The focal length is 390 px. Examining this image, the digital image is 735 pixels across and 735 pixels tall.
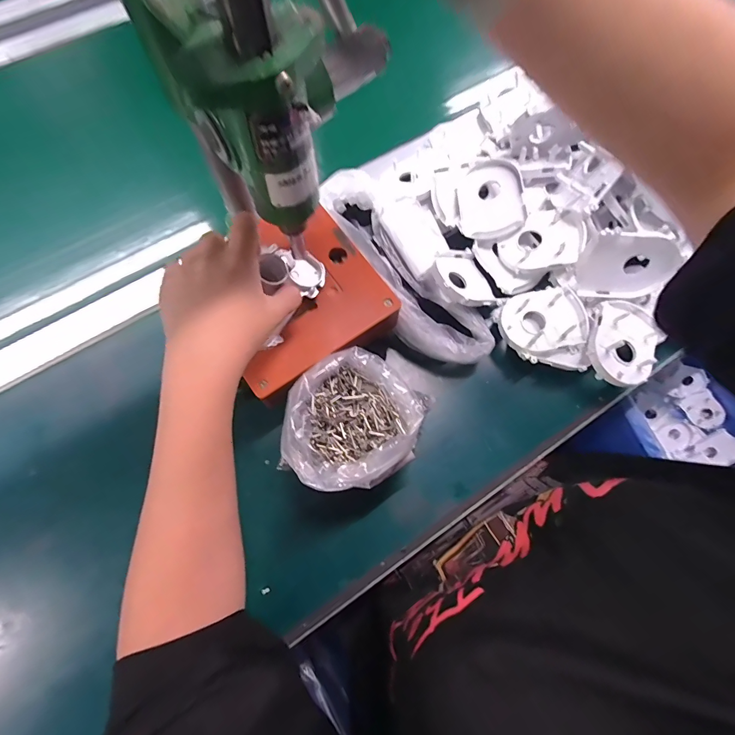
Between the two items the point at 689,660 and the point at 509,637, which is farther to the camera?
the point at 509,637

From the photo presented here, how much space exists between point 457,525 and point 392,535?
0.225 ft

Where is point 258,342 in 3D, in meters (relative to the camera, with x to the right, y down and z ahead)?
(-0.078, -0.018, 0.282)

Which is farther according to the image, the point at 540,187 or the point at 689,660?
the point at 540,187

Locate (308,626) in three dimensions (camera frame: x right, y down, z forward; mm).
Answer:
(-50, 220, 335)

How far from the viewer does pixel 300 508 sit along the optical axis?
14.71 inches

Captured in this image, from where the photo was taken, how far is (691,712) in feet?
0.506

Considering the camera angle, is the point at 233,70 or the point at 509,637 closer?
the point at 233,70

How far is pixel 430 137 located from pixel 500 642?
0.515 metres

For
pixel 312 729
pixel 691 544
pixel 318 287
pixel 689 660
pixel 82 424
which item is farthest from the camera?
pixel 82 424

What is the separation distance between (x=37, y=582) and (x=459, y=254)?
0.513 meters

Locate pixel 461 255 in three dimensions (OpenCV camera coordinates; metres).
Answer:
(0.102, -0.122, 0.429)

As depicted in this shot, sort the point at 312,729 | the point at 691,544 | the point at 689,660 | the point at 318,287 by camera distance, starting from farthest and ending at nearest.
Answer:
the point at 318,287, the point at 312,729, the point at 691,544, the point at 689,660

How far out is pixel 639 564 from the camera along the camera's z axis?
0.652ft

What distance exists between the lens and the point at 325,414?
0.325 metres

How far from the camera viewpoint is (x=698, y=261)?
21.8cm

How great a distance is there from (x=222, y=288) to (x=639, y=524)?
0.287 m

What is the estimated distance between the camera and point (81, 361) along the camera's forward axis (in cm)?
41.4

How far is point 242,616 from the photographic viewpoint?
27.2cm

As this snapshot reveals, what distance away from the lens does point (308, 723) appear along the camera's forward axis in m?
0.235

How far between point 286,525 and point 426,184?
0.388m

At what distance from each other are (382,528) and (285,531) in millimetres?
90

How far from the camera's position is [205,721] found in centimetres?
21.1
